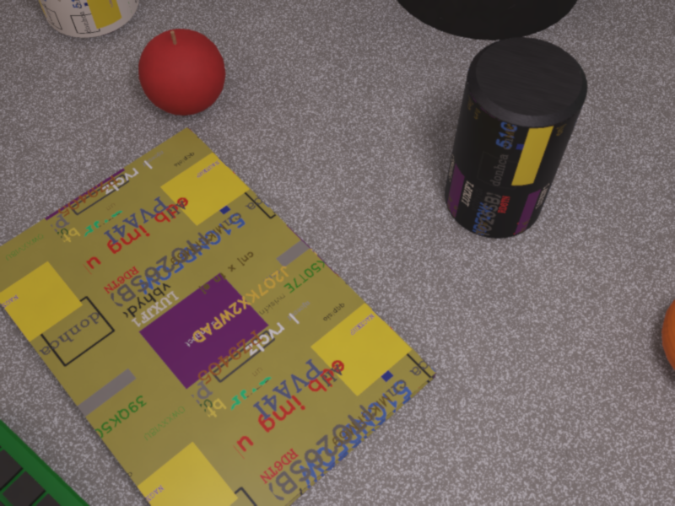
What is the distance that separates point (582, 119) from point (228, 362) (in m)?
0.311

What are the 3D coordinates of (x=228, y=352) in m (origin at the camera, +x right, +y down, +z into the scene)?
(-0.066, 0.059, 0.469)

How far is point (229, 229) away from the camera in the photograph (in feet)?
1.684

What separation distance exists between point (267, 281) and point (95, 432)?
13.5cm

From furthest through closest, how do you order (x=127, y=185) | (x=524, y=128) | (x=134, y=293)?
1. (x=127, y=185)
2. (x=134, y=293)
3. (x=524, y=128)

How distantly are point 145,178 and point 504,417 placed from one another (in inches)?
11.15

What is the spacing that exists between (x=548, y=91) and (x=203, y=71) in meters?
0.237

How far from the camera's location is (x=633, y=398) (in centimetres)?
46.3

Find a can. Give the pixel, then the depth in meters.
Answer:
[512,134], 0.424 meters

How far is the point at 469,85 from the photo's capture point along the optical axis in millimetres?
431

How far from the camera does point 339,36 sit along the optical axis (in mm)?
614

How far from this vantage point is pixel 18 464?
1.404ft

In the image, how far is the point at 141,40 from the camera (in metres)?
0.613

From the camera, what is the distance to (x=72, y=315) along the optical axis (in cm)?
48.2

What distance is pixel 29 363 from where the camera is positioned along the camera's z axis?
47.6 centimetres

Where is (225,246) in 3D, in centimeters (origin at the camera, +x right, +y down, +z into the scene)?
(-7.2, -0.4, 50.7)

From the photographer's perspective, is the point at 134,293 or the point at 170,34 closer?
the point at 134,293

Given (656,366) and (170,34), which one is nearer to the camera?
(656,366)
